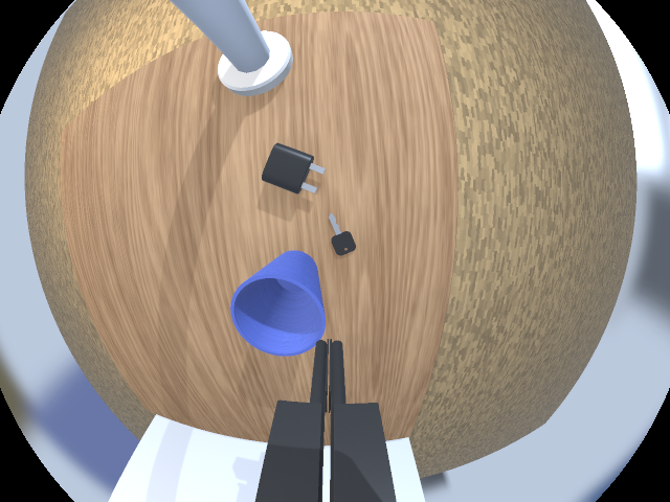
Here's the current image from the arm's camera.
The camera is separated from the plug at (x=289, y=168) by 21cm.
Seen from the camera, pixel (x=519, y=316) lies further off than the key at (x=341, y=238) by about 104cm.
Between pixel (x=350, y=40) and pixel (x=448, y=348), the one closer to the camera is pixel (x=350, y=40).
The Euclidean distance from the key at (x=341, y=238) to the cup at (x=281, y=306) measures 10cm.
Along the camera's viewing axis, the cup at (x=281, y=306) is 24cm out.
